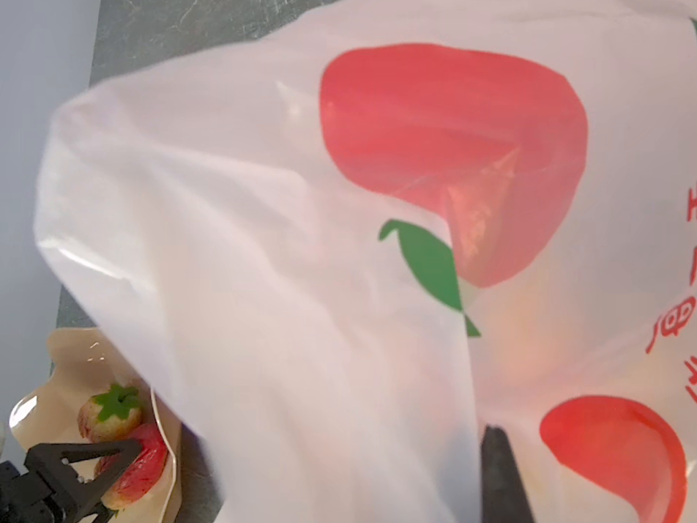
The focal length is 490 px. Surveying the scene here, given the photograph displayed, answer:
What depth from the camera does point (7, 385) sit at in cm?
77.7

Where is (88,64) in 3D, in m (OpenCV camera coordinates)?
(-0.341, -0.258, 0.751)

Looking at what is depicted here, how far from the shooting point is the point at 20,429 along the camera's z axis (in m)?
0.623

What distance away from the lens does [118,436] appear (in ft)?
1.853

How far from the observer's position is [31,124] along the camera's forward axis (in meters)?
0.764

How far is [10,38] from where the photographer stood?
73.7 cm

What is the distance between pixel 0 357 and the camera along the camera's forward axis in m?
0.767

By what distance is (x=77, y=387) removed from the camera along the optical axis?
615 mm

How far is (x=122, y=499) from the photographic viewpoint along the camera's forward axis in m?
0.567

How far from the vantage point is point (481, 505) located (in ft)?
0.240
